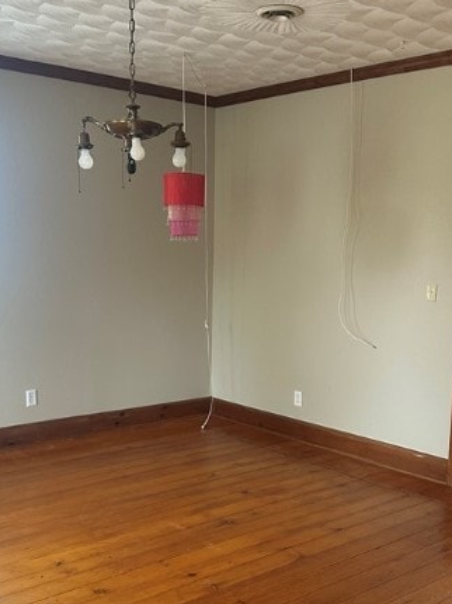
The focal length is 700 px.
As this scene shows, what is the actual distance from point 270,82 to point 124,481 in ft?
10.1

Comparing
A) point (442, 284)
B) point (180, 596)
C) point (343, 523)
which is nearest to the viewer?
point (180, 596)

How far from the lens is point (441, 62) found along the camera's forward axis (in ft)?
14.7

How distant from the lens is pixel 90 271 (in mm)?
5453

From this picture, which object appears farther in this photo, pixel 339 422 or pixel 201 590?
pixel 339 422

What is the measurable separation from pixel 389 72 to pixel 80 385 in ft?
10.3

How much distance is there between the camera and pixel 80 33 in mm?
4306

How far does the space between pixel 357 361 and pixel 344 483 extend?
0.95 m

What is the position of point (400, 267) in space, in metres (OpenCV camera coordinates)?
(1.17, -0.22, 4.75)

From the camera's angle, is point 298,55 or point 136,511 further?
point 298,55

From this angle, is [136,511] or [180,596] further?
[136,511]

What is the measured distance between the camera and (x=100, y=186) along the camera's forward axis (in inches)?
215

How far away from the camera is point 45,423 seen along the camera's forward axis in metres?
5.27

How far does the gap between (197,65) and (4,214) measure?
167 centimetres

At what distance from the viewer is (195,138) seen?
6042mm

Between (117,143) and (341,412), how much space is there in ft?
8.65

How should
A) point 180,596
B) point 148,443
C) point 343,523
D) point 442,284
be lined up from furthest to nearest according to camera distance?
point 148,443 > point 442,284 > point 343,523 > point 180,596

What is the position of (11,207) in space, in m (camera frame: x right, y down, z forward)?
(-1.50, -0.65, 5.07)

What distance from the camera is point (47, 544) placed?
347 centimetres

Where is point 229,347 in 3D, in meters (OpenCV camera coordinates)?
(0.03, 0.40, 6.06)

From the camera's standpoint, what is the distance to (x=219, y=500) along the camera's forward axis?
13.6 ft

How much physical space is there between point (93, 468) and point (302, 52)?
3.01m

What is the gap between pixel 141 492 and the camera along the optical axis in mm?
4261
